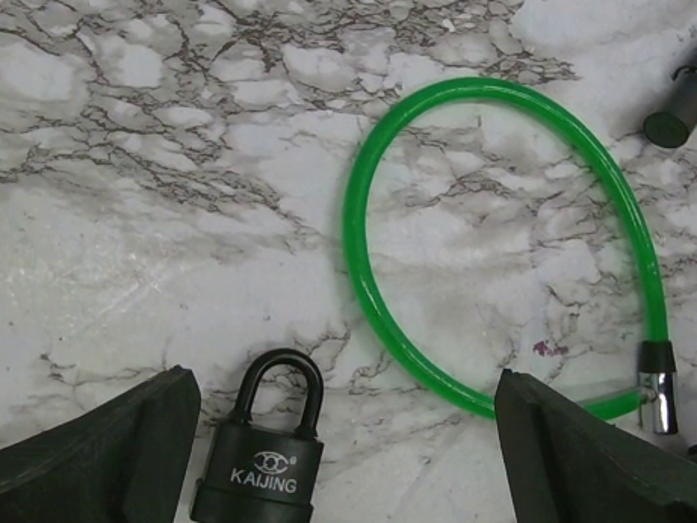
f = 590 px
Input: Distance, please: fingertips to the black padlock seen at 262,463.
Output: about 14.7 centimetres
